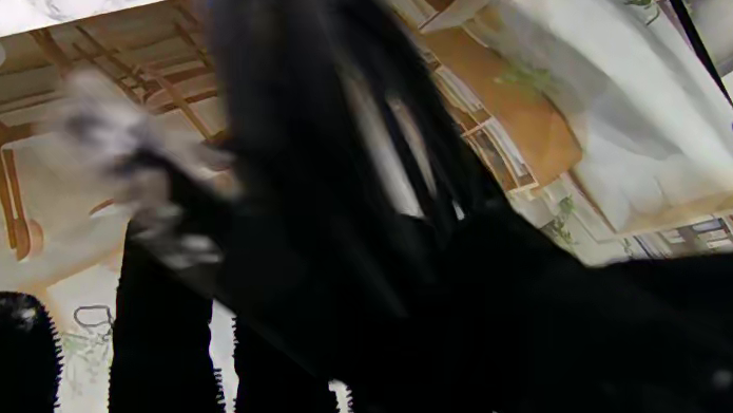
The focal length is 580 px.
**How far back from the lens is the point at 548,75? Reply in plain English.**
The point at 548,75 lies at roughly 117.0 cm from the camera.

**What distance is the point at 5,238 from the camera at? Reply in plain English.**
Seen from the camera, the point at 5,238 lies at a depth of 57.8 cm.

**Depth to the point at 663,184, please. Reply in plain English.**
The estimated depth of the point at 663,184 from the camera is 119.9 cm.

**Find the distance between the point at 56,302 and the camera. Reply in plain English.**
The picture puts the point at 56,302 at a depth of 57.0 cm.

**Which lies at a shorter distance from the camera: the point at 523,190 or the point at 624,141? Reply in plain English.**
Comparing how far the point at 523,190 and the point at 624,141 are from the camera, the nearer is the point at 523,190.

**Depth of the point at 516,70 from the viewer? Reply in plain English.**
The point at 516,70 lies at roughly 113.8 cm from the camera.

